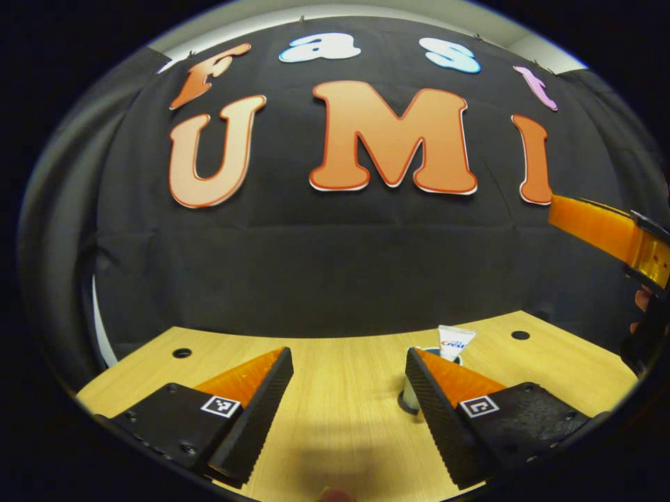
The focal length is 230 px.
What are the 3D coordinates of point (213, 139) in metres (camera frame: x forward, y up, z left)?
(0.322, 0.235, 0.230)

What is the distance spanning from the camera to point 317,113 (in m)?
0.32

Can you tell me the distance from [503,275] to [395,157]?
14.11 inches

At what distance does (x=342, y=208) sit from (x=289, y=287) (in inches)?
7.02

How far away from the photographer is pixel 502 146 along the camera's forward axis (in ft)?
1.03

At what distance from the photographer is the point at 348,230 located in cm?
36.0

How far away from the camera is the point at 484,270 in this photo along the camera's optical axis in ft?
1.24

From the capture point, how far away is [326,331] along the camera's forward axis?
0.40 meters

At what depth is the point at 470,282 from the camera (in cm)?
38.2

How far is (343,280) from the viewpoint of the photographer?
1.243ft

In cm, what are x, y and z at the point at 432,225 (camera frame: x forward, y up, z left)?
(35.7, 5.1, -16.7)

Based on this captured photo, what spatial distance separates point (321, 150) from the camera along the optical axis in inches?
13.09

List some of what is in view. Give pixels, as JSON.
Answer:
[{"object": "pale wooden desktop", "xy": [331, 411]}]

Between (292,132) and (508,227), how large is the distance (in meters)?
0.46

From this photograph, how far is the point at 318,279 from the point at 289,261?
6.2cm
